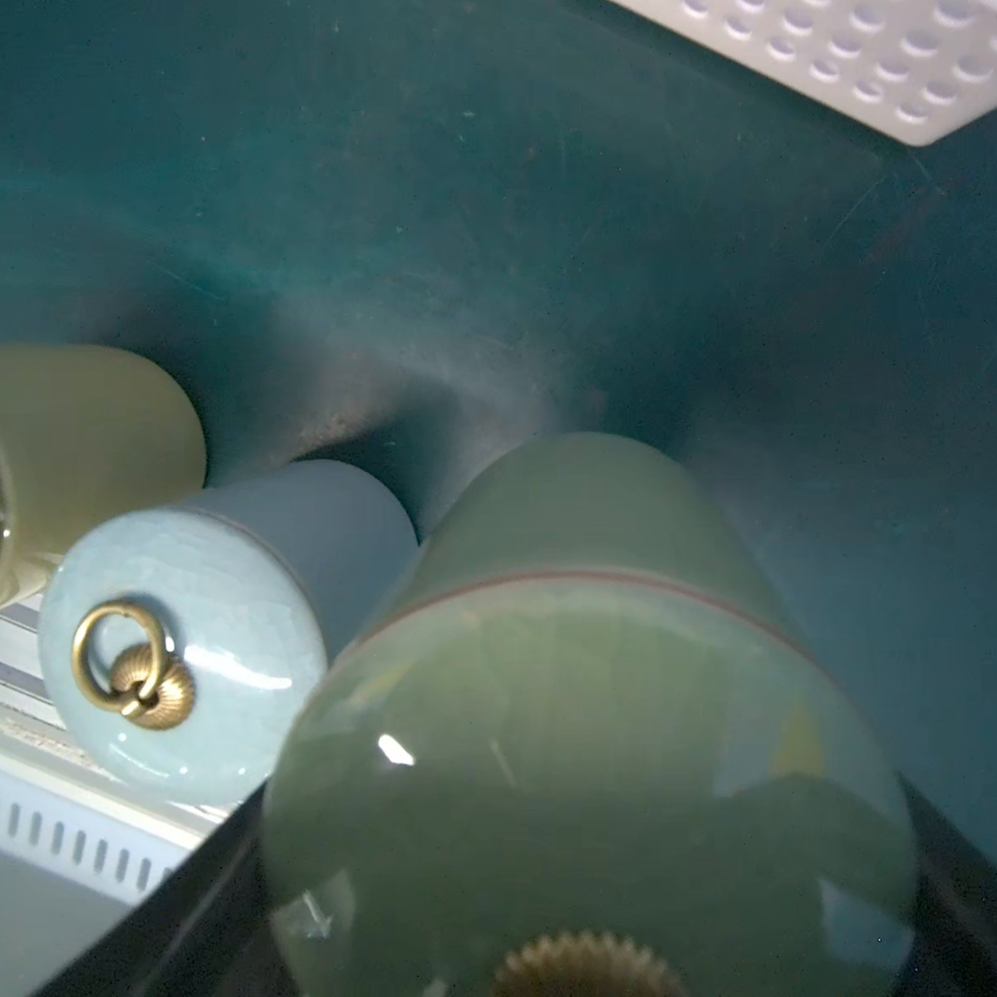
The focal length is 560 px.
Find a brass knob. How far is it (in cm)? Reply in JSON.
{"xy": [587, 962], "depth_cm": 5.6}
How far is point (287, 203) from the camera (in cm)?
21.4
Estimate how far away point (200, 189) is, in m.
0.215
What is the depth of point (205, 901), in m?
0.063
